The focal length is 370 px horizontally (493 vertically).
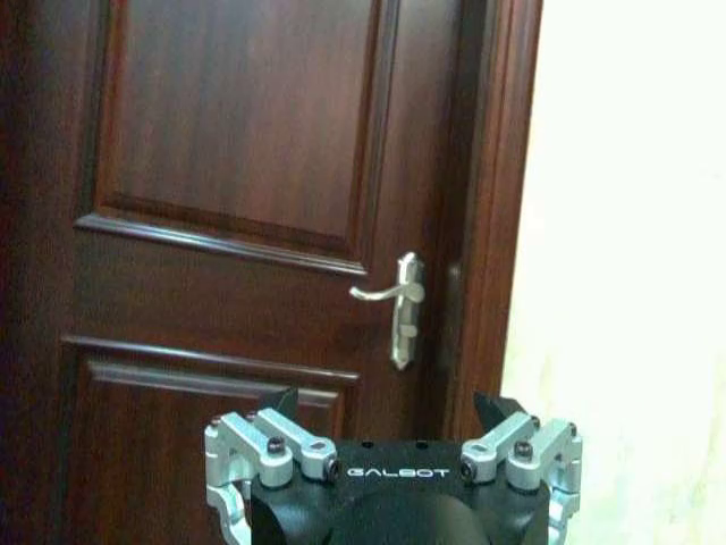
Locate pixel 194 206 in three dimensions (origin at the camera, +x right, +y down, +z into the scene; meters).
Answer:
(-0.268, -0.077, 0.569)

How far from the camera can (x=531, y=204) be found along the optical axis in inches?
22.24

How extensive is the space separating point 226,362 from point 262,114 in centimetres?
29.7

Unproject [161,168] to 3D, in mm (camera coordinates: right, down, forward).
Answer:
(-314, -118, 561)

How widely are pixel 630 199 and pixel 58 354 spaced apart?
2.924 feet

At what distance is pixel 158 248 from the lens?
0.558 m

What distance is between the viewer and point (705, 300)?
61.8 centimetres

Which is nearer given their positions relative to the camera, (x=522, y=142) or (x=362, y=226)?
(x=522, y=142)

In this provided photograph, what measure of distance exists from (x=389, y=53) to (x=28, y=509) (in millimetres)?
753

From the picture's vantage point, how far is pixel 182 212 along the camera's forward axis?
567 mm

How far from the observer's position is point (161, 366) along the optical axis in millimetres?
562

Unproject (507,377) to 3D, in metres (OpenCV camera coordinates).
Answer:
(0.212, 0.120, 0.567)

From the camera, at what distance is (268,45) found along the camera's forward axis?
1.917ft

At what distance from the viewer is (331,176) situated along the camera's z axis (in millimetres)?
603

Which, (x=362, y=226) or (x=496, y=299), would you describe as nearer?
(x=496, y=299)

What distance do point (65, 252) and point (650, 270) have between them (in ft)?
2.959

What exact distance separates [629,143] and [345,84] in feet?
1.500

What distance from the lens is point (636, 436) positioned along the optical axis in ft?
1.989

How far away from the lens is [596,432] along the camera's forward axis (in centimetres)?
59.4

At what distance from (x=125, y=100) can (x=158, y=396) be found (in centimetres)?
33.6
